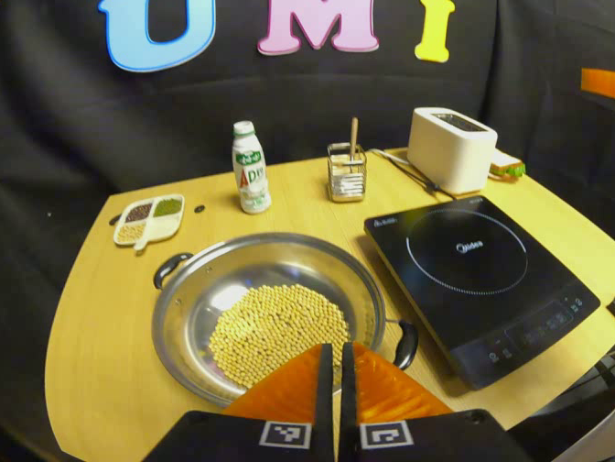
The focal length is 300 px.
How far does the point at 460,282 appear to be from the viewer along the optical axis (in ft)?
1.161

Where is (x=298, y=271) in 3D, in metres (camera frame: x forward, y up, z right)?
(0.428, -0.068, -0.013)

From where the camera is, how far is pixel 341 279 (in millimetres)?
396

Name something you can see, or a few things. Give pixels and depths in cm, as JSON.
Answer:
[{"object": "induction cooktop", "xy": [480, 279], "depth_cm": 35.3}]

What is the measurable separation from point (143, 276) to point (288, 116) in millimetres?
588

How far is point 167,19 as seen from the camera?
1.525 feet

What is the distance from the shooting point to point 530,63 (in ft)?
2.170

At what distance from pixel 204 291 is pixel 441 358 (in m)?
0.337

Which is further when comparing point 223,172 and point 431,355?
point 223,172

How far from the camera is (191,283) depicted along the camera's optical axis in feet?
1.229

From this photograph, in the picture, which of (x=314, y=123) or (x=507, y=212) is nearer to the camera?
(x=507, y=212)

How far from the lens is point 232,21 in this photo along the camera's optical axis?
0.529 meters

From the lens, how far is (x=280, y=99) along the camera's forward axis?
2.349ft

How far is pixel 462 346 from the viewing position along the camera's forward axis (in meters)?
0.282

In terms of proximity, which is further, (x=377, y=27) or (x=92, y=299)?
(x=377, y=27)

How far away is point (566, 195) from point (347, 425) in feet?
4.372

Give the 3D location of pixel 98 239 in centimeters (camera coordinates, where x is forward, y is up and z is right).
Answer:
(54.6, -3.3, -48.0)

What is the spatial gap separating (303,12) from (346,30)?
0.139m
